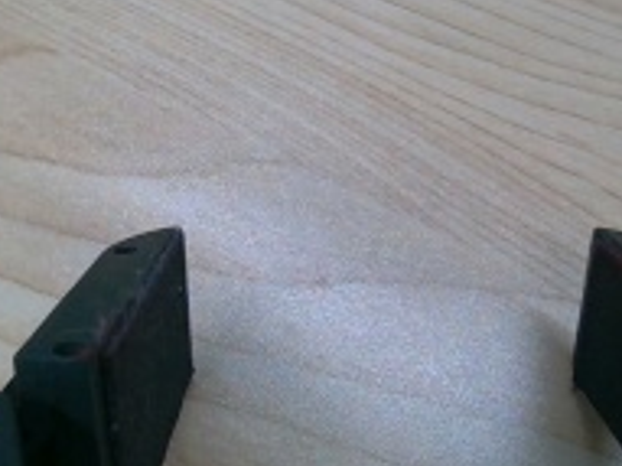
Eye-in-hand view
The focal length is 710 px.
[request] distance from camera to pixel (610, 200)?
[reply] Pixel (610, 200) sits about 125 millimetres away.
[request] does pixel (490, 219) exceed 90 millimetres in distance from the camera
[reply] Yes
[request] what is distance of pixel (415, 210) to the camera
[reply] Its depth is about 125 millimetres.
